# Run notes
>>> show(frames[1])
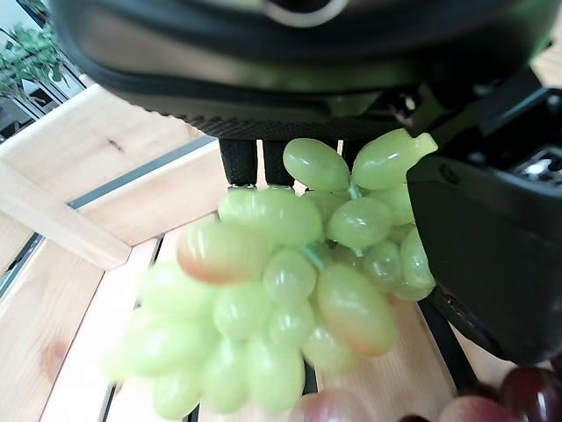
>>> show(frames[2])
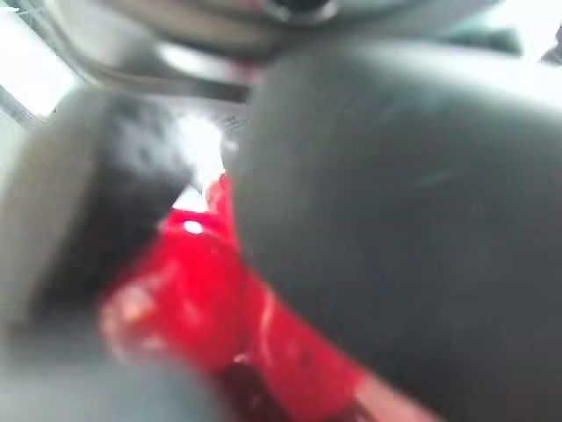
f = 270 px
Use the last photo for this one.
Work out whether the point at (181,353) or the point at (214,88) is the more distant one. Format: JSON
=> {"result": "point at (181,353)"}
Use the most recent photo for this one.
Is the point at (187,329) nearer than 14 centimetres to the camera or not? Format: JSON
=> {"result": true}
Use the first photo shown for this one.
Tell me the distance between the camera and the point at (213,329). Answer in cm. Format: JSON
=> {"result_cm": 8.6}
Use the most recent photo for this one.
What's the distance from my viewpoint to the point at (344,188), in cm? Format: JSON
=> {"result_cm": 5.3}
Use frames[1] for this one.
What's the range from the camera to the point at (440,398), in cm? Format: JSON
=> {"result_cm": 10.1}
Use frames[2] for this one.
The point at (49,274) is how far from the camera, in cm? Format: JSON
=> {"result_cm": 7.6}
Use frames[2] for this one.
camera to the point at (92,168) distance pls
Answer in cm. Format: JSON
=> {"result_cm": 5.5}
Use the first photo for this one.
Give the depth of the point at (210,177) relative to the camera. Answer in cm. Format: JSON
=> {"result_cm": 24.5}
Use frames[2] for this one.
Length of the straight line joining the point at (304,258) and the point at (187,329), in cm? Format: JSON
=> {"result_cm": 5.5}
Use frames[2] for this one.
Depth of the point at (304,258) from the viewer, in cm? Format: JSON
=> {"result_cm": 5.7}
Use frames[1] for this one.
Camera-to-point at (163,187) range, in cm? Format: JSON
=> {"result_cm": 24.7}
